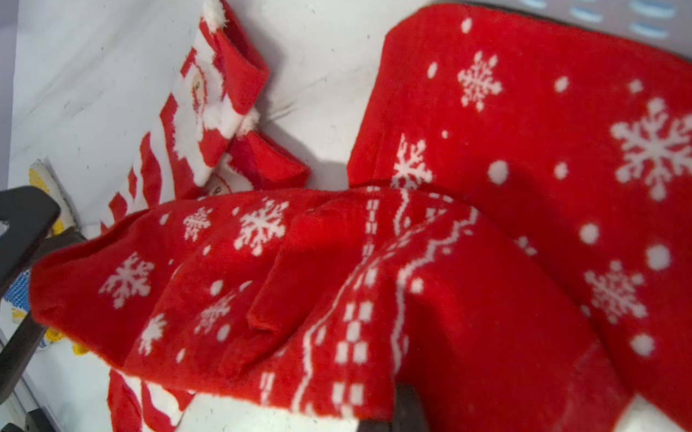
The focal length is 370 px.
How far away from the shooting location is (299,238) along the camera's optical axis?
0.410 feet

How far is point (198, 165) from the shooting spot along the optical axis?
209 mm

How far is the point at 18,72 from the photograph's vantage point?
1.468ft

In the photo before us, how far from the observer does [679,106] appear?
8.4cm

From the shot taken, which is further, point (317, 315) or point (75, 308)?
point (75, 308)

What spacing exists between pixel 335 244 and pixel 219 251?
4.5 cm

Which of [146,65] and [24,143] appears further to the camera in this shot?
[24,143]

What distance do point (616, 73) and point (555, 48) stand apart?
0.018 m

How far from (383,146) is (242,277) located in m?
0.069

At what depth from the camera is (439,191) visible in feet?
0.425

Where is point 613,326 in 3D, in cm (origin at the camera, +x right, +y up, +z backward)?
(7.4, -2.8, -9.5)

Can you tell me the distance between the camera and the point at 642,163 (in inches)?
3.52

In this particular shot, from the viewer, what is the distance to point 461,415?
84 mm

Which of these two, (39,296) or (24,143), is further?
(24,143)

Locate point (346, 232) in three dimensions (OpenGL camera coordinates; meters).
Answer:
(0.001, -0.005, -0.122)

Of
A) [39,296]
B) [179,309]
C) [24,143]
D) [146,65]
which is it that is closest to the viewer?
[179,309]

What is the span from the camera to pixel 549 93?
103 millimetres

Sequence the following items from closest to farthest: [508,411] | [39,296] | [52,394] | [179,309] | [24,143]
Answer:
[508,411]
[179,309]
[39,296]
[52,394]
[24,143]

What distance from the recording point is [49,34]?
0.386 metres

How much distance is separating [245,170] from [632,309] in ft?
0.575

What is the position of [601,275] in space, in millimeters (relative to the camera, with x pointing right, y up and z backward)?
(72, -15, -96)

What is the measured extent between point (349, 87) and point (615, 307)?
5.00 inches

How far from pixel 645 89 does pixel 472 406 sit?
0.089 m
